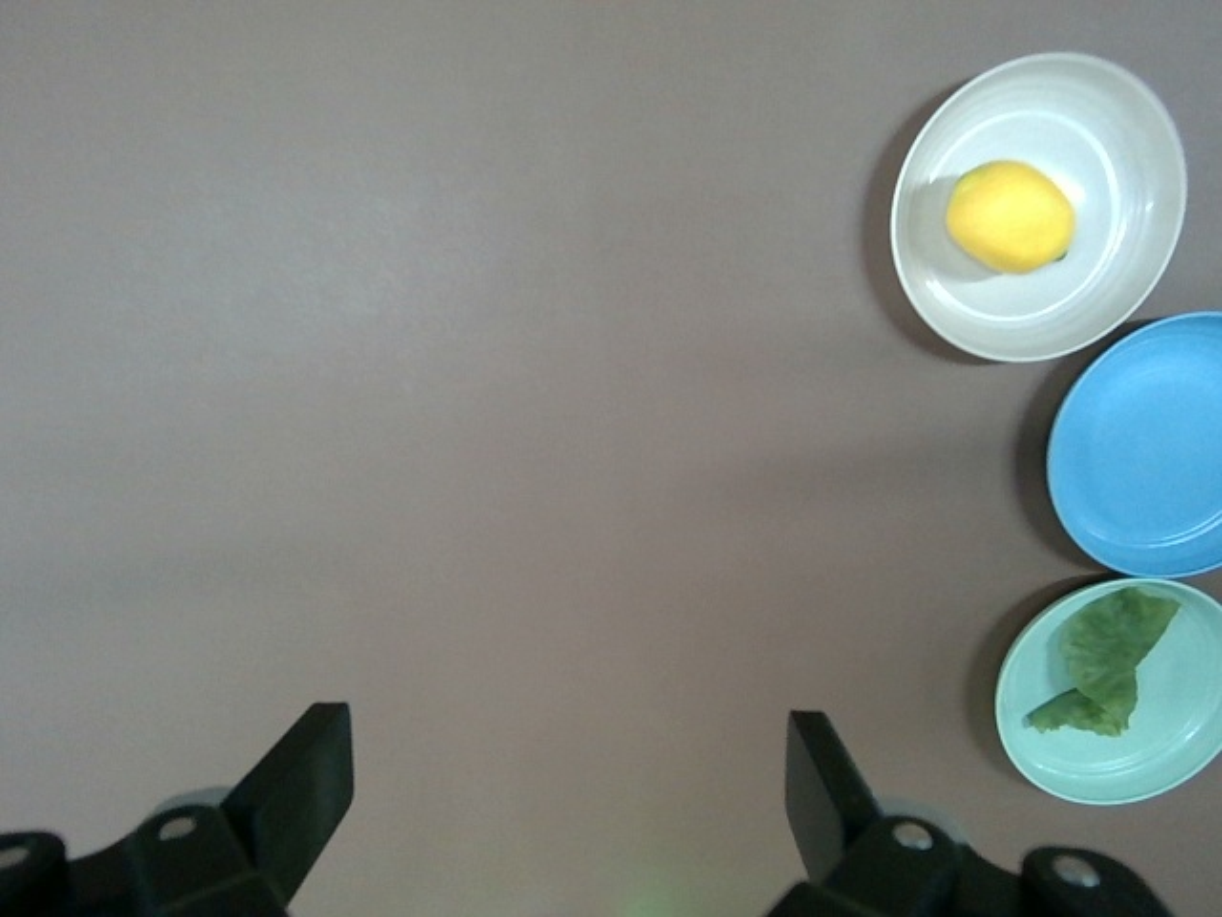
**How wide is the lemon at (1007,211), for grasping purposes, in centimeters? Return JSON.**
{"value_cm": 8.0}

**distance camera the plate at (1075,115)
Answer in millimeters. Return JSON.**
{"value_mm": 494}

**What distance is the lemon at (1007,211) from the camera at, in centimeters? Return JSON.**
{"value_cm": 45.9}

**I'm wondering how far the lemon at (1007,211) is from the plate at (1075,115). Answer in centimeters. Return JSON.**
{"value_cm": 10.7}

